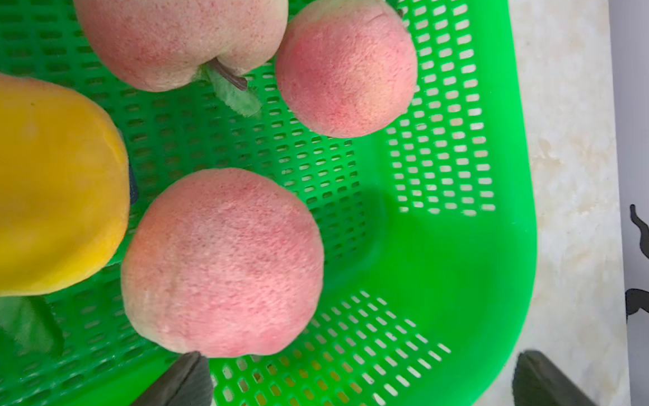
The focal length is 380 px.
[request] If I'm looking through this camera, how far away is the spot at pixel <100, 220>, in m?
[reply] Around 0.124 m
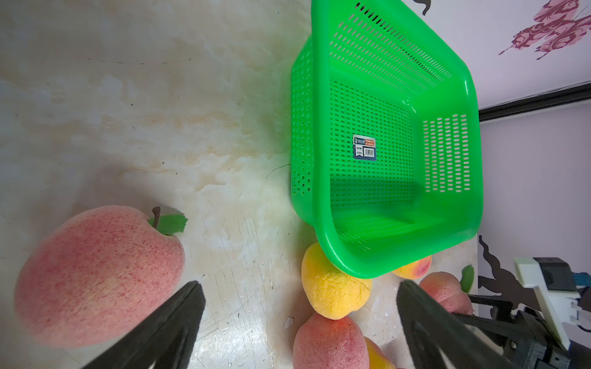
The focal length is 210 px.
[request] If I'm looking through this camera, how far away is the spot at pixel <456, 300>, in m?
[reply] Around 0.302 m
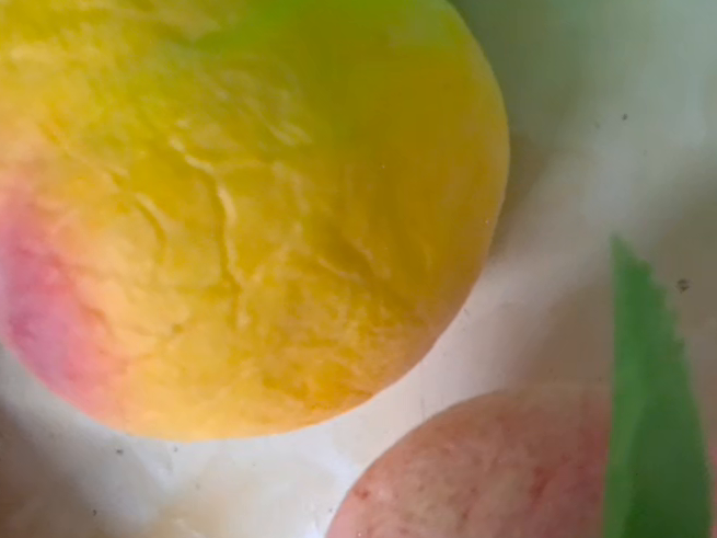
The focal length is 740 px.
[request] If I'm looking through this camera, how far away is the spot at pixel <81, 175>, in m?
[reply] Around 0.086 m
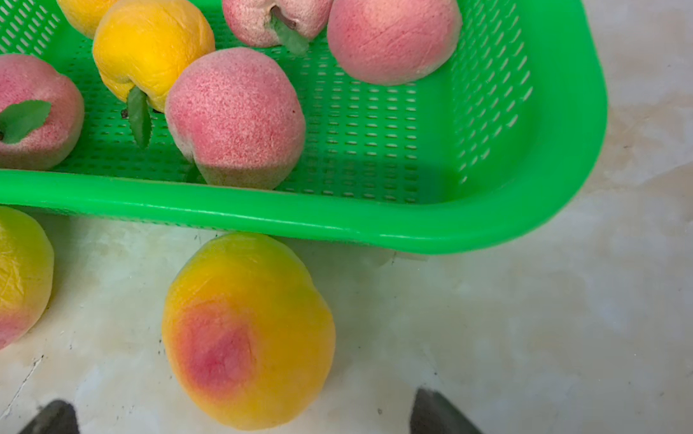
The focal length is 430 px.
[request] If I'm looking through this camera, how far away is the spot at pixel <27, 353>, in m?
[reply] Around 0.223 m
